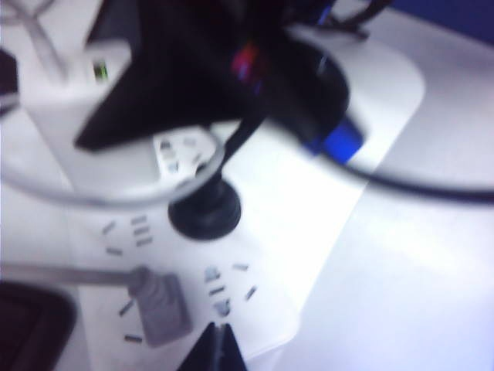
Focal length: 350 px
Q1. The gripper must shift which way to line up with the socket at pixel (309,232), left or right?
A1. That's right.

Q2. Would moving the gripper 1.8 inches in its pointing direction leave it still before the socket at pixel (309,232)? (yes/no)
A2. yes

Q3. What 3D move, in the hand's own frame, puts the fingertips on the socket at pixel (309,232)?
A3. It's 1.7 inches to the right, 2.0 inches down and 4.5 inches forward.

